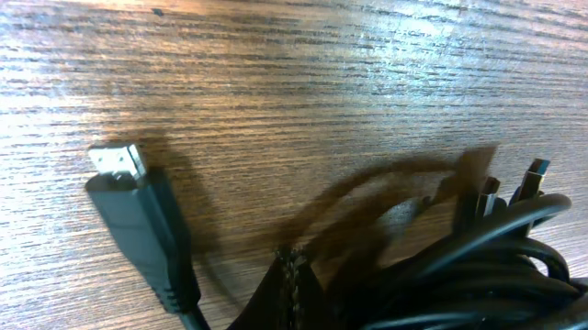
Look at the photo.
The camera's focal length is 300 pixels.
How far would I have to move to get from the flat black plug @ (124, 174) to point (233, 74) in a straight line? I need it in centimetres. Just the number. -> 3.5
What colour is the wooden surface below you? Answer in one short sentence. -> The wooden surface is brown.
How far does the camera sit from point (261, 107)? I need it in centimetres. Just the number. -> 6.8
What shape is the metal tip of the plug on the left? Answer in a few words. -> Small, flat and roughly rectangular.
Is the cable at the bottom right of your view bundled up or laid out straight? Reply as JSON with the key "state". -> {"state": "bundled up"}
